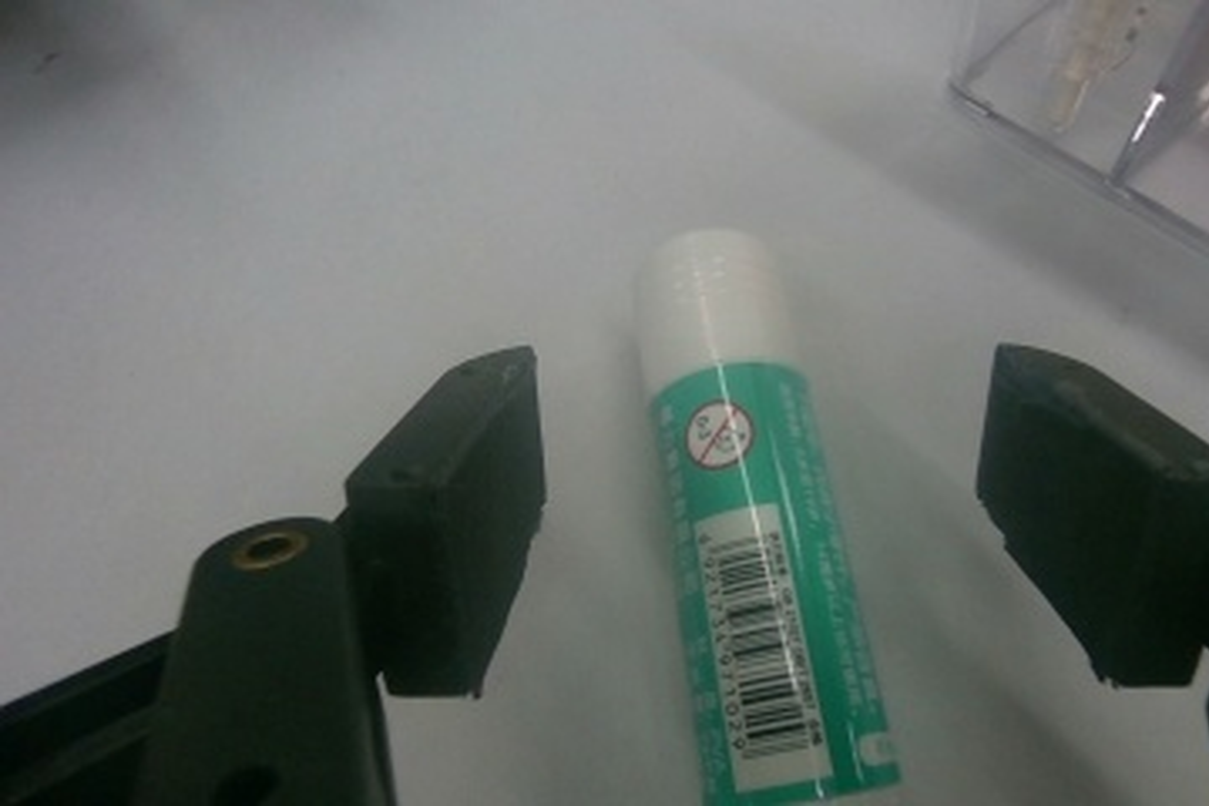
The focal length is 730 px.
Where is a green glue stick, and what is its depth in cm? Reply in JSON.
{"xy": [794, 733], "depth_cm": 8.3}
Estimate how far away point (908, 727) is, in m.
0.104
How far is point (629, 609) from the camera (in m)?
0.115
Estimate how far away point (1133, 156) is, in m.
0.133
